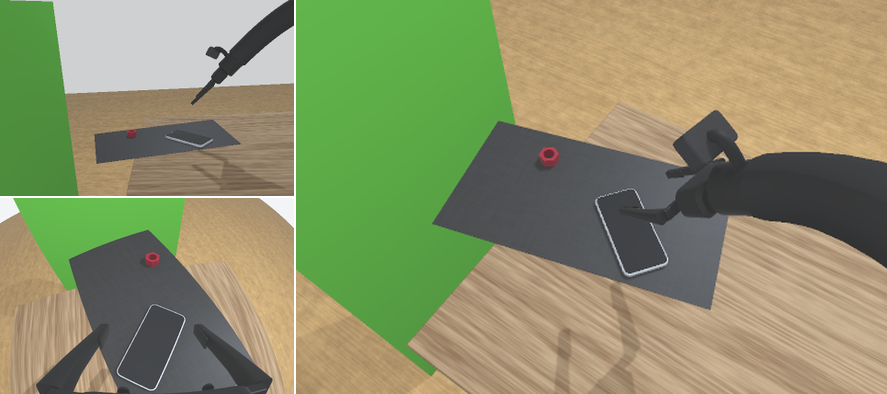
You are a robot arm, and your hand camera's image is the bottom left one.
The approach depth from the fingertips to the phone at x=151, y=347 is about eleven centimetres.
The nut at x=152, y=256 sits twenty-eight centimetres from the gripper's fingertips.
